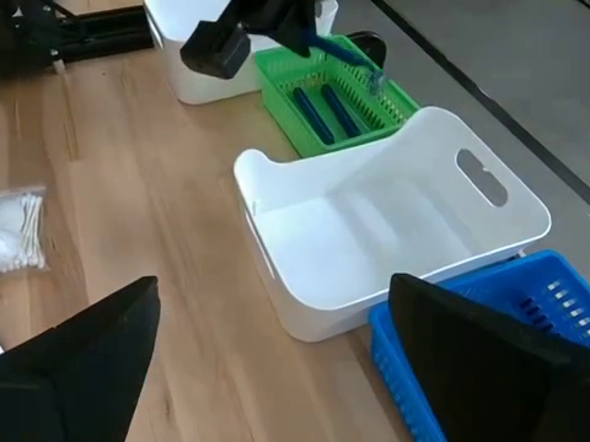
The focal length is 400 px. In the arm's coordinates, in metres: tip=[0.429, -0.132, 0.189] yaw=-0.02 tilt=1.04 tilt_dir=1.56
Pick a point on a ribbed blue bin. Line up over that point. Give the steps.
Ribbed blue bin: at (532, 286)
Spot straight below the gripper: (262, 433)
Error right in the picture ≈ 0.201 m
Error up in the picture ≈ 0.092 m
Picture right, in the arm's axes = (cos(yaw), sin(yaw)) = (cos(-0.02), sin(-0.02)) = (1.000, -0.020)
Picture up, in the arm's axes = (-sin(yaw), cos(yaw)) = (0.020, 1.000)
Move = error right × picture right + error up × picture up = 0.201 × (1.000, -0.020) + 0.092 × (0.020, 1.000) = (0.203, 0.088) m
Target = tip + move = (0.429, -0.132) + (0.203, 0.088) = (0.632, -0.044) m
Length of the move = √(0.203² + 0.088²) = 0.221 m
Lined up before moving (within 0.02 m)? 0.221 ≥ 0.02, so no
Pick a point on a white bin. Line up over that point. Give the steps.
White bin: at (365, 213)
Spot straight below the gripper: (262, 433)
Error right in the picture ≈ 0.098 m
Error up in the picture ≈ 0.180 m
Picture right, in the arm's axes = (cos(yaw), sin(yaw)) = (cos(-0.02), sin(-0.02)) = (1.000, -0.020)
Picture up, in the arm's axes = (-sin(yaw), cos(yaw)) = (0.020, 1.000)
Move = error right × picture right + error up × picture up = 0.098 × (1.000, -0.020) + 0.180 × (0.020, 1.000) = (0.102, 0.178) m
Target = tip + move = (0.429, -0.132) + (0.102, 0.178) = (0.531, 0.046) m
Length of the move = √(0.102² + 0.178²) = 0.205 m
Lined up before moving (within 0.02 m)? 0.205 ≥ 0.02, so no
